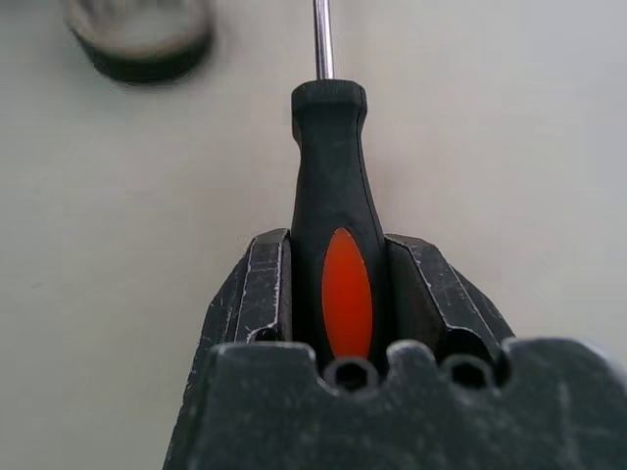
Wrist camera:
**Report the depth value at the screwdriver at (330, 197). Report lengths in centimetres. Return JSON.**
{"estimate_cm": 8.9}

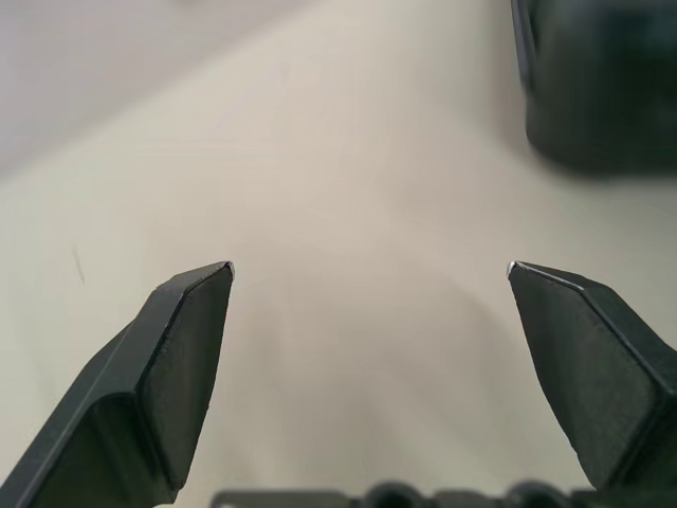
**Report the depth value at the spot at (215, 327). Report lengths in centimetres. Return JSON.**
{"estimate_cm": 8.9}

